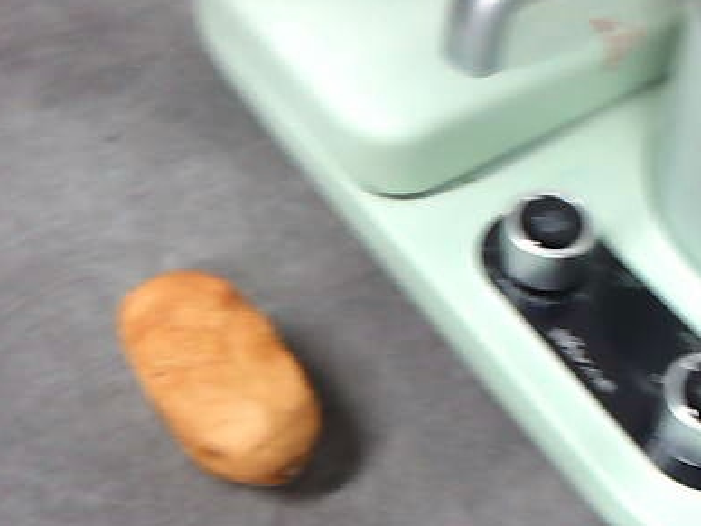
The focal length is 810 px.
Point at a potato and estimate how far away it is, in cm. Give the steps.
Position in the image: (230, 391)
Edge pixels: (150, 279), (292, 478)
Size in the image = √((292 − 150)² + (478 − 279)²) = 244 px
Actual size ≈ 9.3 cm
Distance = focal length × actual size / size in the image = 810 × 9.3 / 244 = 30.9 cm
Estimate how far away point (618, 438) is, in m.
0.274
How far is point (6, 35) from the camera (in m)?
0.443
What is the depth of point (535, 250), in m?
0.290
